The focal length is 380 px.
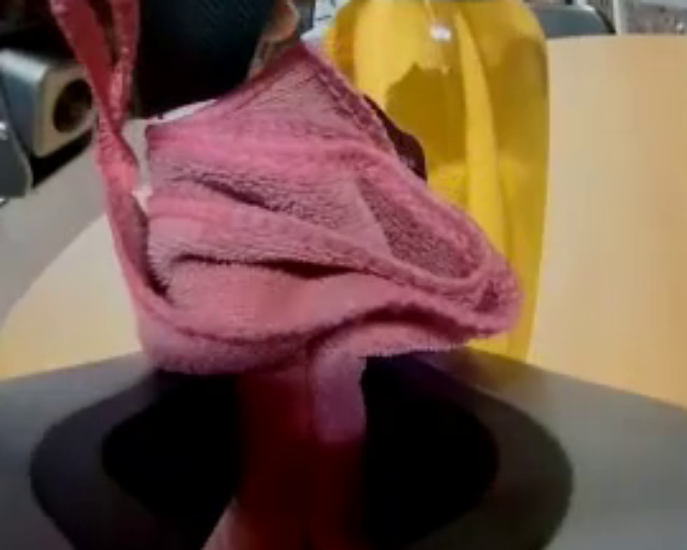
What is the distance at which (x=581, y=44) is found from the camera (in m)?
0.52

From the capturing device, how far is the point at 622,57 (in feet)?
1.40

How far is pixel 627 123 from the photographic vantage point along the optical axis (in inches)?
11.46

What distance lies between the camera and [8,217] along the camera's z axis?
2.50 meters

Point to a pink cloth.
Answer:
(278,210)
